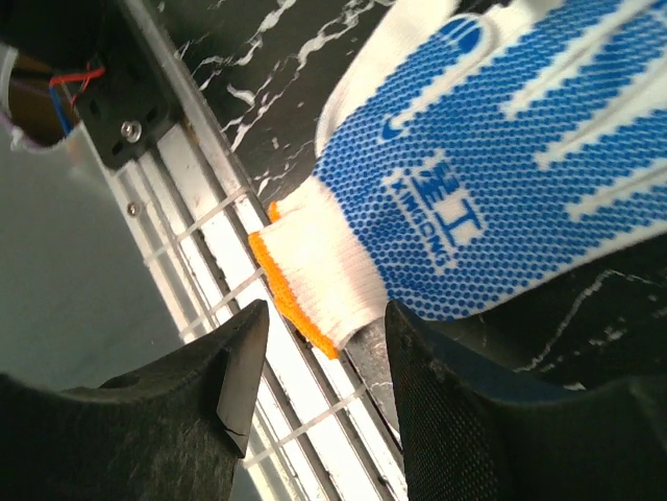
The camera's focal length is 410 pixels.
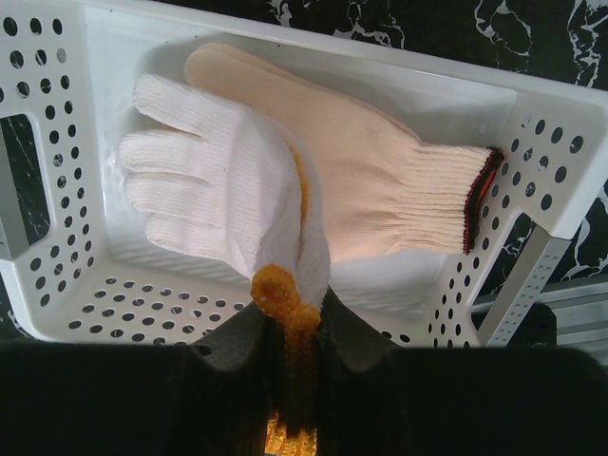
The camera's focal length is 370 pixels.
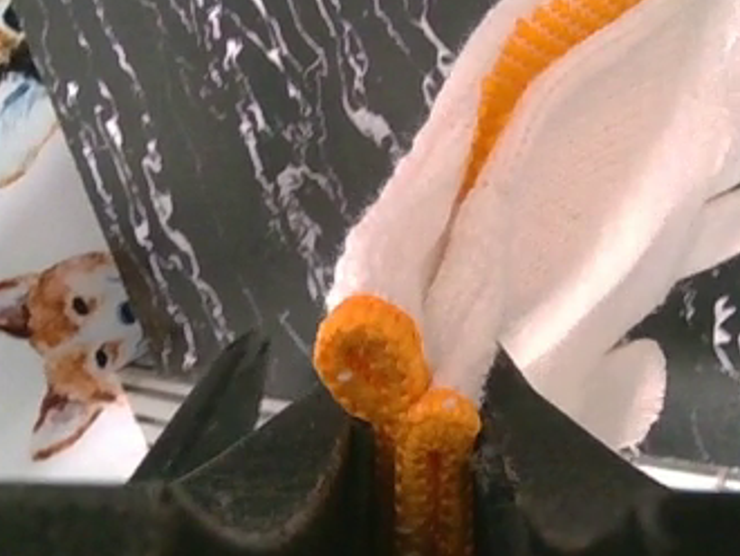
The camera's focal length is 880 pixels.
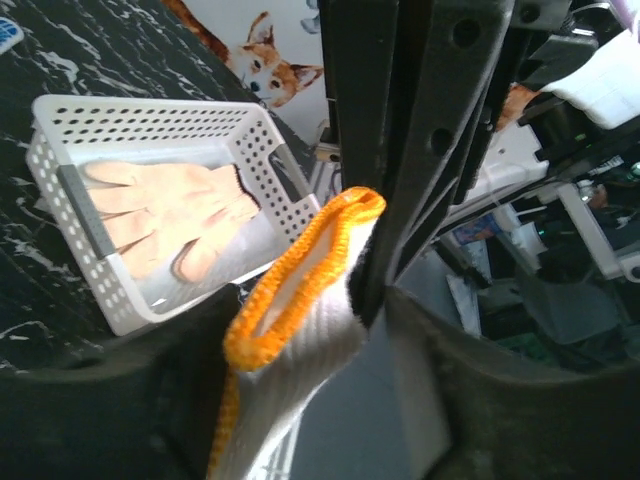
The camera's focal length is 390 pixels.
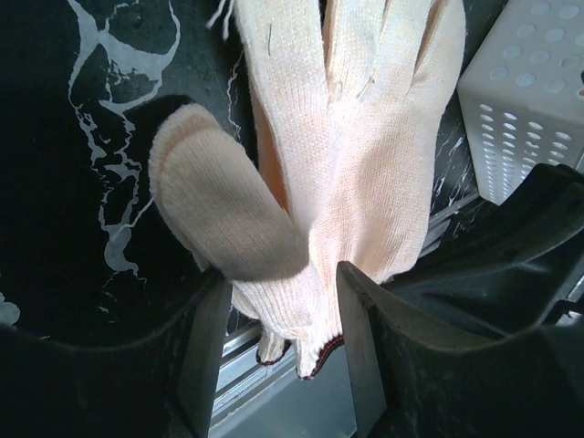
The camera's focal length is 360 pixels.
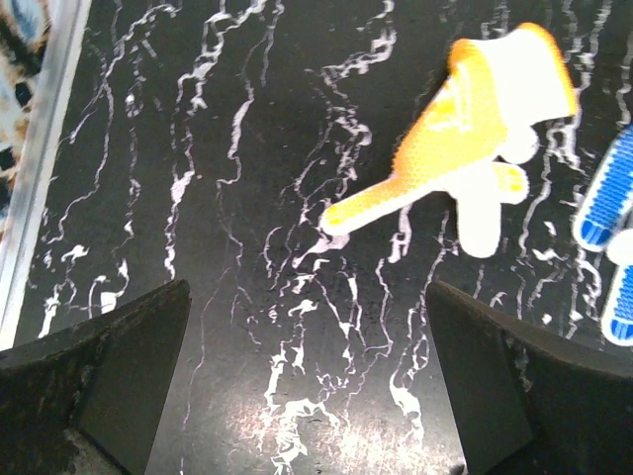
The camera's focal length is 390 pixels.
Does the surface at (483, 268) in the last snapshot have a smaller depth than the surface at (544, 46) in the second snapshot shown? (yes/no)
no
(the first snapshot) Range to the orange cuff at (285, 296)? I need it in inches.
8.0 in
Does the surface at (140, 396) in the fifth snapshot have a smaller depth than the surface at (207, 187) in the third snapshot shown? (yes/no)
yes
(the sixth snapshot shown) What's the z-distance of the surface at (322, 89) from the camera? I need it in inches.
12.0 in
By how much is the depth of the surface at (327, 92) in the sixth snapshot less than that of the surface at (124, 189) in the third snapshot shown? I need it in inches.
13.1 in
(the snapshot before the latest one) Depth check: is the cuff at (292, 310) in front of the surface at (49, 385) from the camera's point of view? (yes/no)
no
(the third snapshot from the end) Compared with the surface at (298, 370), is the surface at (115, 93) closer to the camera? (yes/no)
no
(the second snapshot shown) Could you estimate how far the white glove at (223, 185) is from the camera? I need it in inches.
8.8 in
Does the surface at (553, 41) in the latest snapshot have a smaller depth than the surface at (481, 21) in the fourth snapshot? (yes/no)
no
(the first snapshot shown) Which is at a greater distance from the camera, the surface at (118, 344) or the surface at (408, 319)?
the surface at (118, 344)
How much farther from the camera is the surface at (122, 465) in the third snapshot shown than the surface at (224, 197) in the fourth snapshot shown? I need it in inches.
11.1 in
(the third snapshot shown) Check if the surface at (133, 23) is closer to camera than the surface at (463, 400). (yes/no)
no
